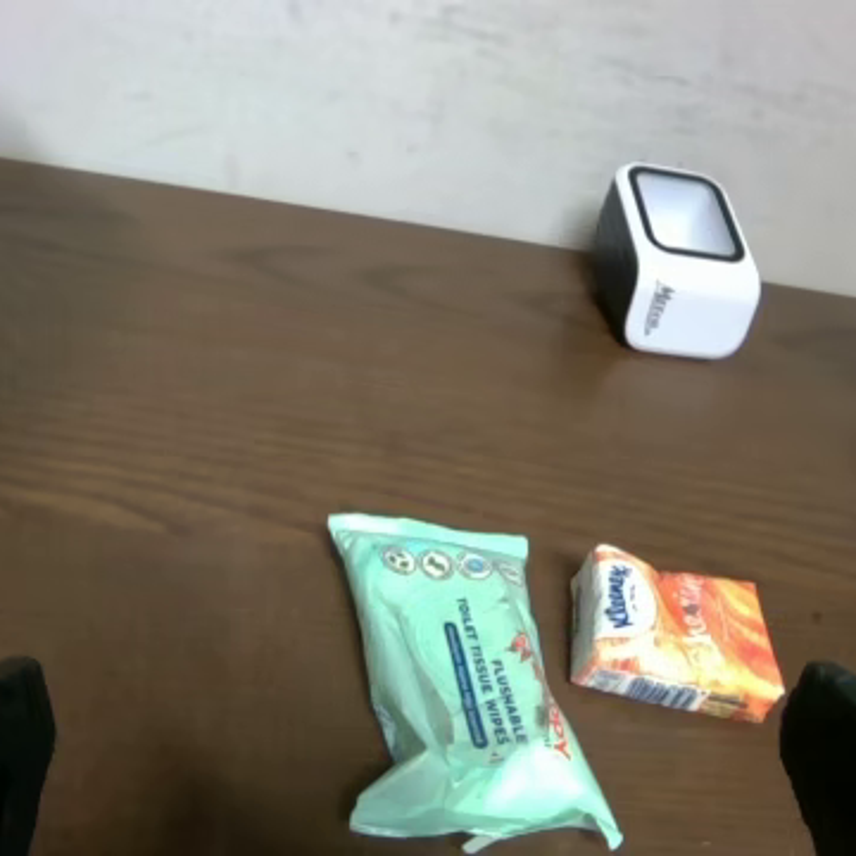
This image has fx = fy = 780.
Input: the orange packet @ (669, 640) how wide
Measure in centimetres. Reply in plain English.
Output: The true width of the orange packet @ (669, 640) is 5.3 centimetres.
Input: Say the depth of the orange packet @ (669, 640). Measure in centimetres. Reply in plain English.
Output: The depth of the orange packet @ (669, 640) is 27.9 centimetres.
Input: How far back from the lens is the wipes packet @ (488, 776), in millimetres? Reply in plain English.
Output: Looking through the camera, the wipes packet @ (488, 776) is about 230 millimetres away.
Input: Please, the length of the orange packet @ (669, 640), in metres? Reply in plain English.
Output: Physically, the orange packet @ (669, 640) is about 0.076 metres in length.
